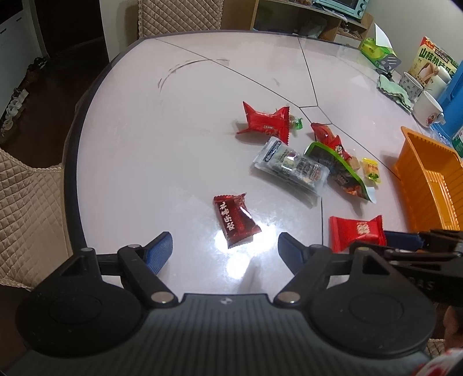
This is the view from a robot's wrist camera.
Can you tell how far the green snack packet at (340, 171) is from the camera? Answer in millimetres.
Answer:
Close to 237mm.
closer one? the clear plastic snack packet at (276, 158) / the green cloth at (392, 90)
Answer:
The clear plastic snack packet is closer to the camera.
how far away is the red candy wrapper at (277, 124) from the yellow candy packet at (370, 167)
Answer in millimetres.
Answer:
It comes to 158mm.
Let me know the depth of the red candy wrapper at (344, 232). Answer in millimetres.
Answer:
It's about 201mm away.
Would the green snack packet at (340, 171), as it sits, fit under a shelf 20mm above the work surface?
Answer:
nope
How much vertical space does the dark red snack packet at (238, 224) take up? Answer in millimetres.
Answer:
It's 17mm tall.
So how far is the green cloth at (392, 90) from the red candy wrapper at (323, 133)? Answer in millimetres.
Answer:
About 414mm, straight-line.
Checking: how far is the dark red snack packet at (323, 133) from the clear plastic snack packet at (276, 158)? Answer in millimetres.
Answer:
Somewhere around 99mm.
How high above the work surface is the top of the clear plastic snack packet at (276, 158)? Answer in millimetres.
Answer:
Its top is 25mm up.
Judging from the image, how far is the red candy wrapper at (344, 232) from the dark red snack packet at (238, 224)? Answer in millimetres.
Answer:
That's roughly 115mm.
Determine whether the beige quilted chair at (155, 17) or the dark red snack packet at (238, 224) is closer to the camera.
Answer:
The dark red snack packet.
